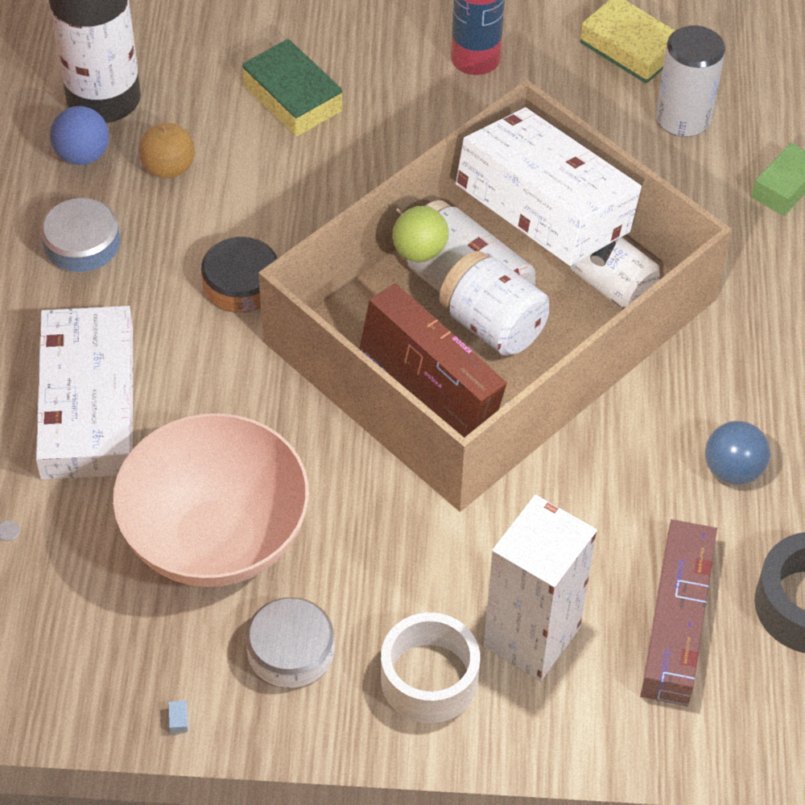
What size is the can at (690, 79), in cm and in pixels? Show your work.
Actual span ≈ 13.1 cm
Edge pixels: (681, 135), (699, 25)
Span in pixels = √((699 - 681)² + (135 - 25)²) = 111 px
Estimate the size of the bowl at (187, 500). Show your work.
Actual span ≈ 19.1 cm
Edge pixels: (113, 500), (307, 500)
Span in pixels = 307 - 113 = 194 px
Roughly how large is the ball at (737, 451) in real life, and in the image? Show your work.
Actual span ≈ 6.5 cm
Edge pixels: (714, 475), (760, 430)
Span in pixels = √((760 - 714)² + (475 - 430)²) = 64 px
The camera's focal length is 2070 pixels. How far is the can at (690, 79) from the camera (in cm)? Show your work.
Distance = focal length · actual span / span in pixels = 2070 · 13.1 / 111 = 244.3 cm
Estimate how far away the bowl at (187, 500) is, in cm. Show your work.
Distance = focal length · actual span / span in pixels = 2070 · 19.1 / 194 = 203.8 cm
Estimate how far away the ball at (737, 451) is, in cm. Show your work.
Distance = focal length · actual span / span in pixels = 2070 · 6.5 / 64 = 210.2 cm
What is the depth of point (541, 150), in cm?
221.0
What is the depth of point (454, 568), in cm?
207.3
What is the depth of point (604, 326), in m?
2.101
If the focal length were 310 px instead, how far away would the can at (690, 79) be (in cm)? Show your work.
Distance = focal length · actual span / span in pixels = 310 · 13.1 / 111 = 36.6 cm
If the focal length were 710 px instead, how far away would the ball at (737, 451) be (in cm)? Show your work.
Distance = focal length · actual span / span in pixels = 710 · 6.5 / 64 = 72.1 cm
